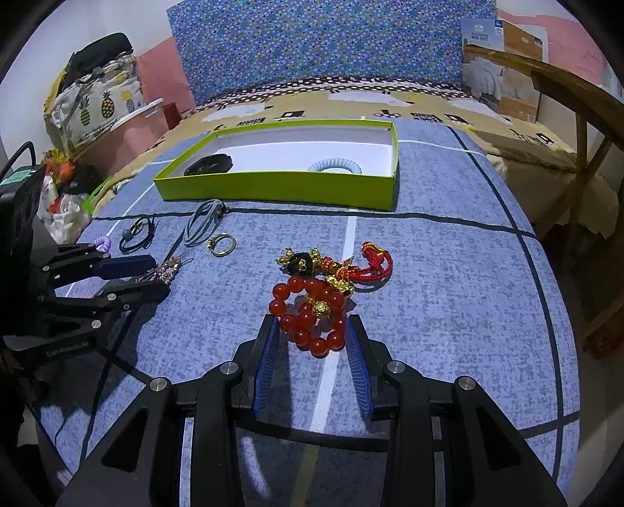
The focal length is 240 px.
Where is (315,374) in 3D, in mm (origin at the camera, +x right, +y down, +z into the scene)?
(3, 59, 116)

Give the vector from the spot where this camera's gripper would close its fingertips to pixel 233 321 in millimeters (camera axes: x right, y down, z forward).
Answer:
(-49, 1, 13)

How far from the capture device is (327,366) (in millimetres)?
118

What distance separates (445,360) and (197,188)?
267mm

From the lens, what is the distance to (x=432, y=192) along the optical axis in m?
0.20

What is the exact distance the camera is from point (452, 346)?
112mm

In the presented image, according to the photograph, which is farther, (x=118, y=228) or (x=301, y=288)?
(x=118, y=228)

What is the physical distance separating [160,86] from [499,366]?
6.282ft

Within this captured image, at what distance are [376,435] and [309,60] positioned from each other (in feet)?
4.95

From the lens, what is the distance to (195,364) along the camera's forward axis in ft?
0.41

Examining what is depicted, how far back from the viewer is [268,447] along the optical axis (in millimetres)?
90

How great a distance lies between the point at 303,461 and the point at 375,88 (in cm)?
129.1

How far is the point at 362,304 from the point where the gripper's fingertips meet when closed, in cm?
3.4

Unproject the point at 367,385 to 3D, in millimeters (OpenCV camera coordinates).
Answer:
(20, 43, 74)

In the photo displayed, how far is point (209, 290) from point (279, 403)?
0.09 metres

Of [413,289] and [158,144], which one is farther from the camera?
[158,144]

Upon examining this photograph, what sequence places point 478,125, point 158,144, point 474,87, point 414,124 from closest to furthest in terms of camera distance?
1. point 414,124
2. point 478,125
3. point 158,144
4. point 474,87

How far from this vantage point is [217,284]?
0.539 feet

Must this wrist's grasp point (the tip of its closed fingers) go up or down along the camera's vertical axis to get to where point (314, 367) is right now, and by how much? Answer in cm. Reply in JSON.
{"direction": "down", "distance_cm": 1.9}

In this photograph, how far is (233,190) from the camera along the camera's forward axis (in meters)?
0.22

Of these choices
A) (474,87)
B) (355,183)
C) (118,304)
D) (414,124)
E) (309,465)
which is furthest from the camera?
(474,87)

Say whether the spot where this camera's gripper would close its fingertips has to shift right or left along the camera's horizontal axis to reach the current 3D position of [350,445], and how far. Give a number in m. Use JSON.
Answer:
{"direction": "right", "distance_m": 0.018}

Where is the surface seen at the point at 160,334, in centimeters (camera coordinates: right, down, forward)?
(-10.4, 5.1, 13.8)

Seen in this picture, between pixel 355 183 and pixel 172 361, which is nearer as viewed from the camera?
pixel 172 361

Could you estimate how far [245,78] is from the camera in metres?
1.09

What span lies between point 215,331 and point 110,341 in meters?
0.10

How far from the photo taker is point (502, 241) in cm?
15.3
